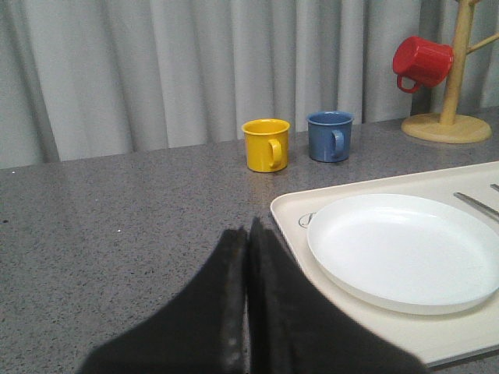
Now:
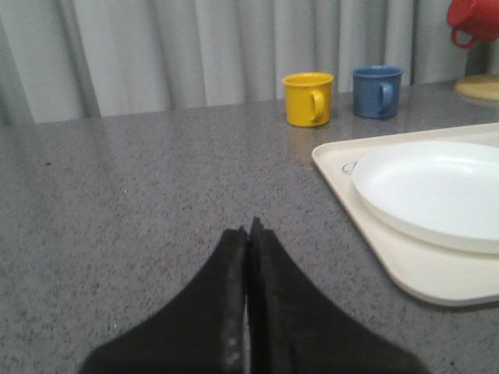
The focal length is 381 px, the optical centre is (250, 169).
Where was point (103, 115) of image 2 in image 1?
[62, 160]
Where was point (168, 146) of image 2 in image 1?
[130, 197]
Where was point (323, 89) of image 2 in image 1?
[280, 137]
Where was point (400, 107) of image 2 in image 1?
[352, 150]
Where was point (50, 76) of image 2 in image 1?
[6, 123]
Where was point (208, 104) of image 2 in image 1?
[170, 145]
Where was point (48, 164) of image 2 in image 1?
[6, 221]
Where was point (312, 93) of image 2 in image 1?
[270, 141]
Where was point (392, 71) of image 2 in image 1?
[343, 118]
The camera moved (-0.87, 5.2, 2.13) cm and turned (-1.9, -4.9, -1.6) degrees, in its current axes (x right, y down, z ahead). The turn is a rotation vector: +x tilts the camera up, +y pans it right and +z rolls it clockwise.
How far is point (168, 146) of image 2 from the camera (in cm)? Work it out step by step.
Match in image 1: (130, 197)
Lens distortion: small
Without the rotation = (130, 197) rotated by (1.9, 4.9, 1.6) degrees = (165, 181)
Shift in y = 181 − 146 = 35 px
Pixels from centre = 181 − 169 = 12 px
Depth = (focal length × move down − pixels from centre × move ahead) / shift = (381 × 5.2 − 12 × 2.13) / 35 = (1981.2 − 25.56) / 35 = 1955.64 / 35 = 55.9 cm
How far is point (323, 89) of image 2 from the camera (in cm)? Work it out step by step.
Match in image 1: (280, 137)
Lens distortion: small
Without the rotation = (280, 137) rotated by (1.9, 4.9, 1.6) degrees = (314, 125)
Shift in y = 125 − 89 = 36 px
Pixels from centre = 125 − 169 = -44 px
Depth = (focal length × move down − pixels from centre × move ahead) / shift = (381 × 5.2 − (-44) × 2.13) / 36 = (1981.2 − (-93.72)) / 36 = 2074.92 / 36 = 57.6 cm
